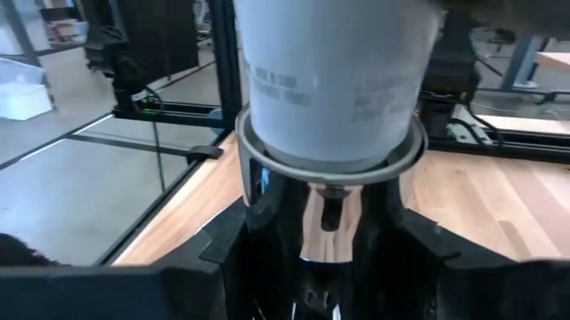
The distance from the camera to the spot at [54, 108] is 267.0 cm.
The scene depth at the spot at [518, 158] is 45.6 cm.
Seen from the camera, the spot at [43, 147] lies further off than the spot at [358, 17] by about 196.3 cm.
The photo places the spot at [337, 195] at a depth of 6.1 cm.
